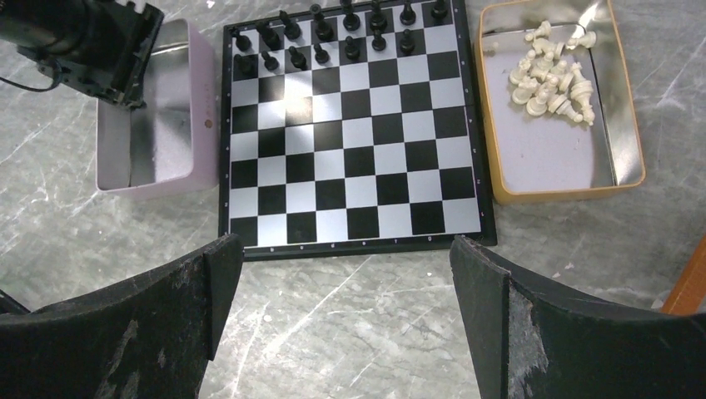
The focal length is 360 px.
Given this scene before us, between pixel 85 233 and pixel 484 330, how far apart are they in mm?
486

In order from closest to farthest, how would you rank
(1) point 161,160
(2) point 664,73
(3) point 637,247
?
1. (3) point 637,247
2. (2) point 664,73
3. (1) point 161,160

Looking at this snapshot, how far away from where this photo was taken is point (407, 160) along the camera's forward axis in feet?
1.20

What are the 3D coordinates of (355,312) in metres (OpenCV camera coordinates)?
(-0.004, 0.114, 0.360)

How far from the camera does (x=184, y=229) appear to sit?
0.41 m

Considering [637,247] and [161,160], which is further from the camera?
[161,160]

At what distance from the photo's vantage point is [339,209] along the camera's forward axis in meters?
0.37

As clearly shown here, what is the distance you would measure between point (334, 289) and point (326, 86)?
0.715 ft

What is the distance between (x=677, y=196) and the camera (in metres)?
0.33

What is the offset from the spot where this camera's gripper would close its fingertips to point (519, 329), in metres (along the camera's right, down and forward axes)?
(0.043, 0.012, -0.066)

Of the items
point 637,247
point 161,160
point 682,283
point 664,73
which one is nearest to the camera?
point 682,283

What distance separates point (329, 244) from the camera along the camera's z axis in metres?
0.36

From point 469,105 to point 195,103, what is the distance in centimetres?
28.7

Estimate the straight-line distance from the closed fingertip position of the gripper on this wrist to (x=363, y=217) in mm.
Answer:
211

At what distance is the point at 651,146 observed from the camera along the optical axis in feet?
1.14

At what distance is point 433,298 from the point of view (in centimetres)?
35.1

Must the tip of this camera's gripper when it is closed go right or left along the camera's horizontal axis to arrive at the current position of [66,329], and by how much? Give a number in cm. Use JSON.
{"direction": "left", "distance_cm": 4.4}

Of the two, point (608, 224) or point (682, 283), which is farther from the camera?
point (608, 224)

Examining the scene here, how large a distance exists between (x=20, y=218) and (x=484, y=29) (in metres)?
0.60

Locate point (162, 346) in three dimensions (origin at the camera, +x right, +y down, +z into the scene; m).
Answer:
(-0.049, 0.037, 0.090)

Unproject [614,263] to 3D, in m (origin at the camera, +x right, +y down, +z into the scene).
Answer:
(0.237, 0.061, 0.332)

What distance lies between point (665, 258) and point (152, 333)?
1.338 feet

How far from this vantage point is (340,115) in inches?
15.19

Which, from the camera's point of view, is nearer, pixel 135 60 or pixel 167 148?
pixel 135 60

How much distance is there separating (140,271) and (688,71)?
61.4cm

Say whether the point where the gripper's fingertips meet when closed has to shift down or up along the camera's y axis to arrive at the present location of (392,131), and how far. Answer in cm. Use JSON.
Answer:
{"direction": "up", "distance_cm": 8.7}

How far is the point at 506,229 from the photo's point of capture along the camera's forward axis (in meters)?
0.35
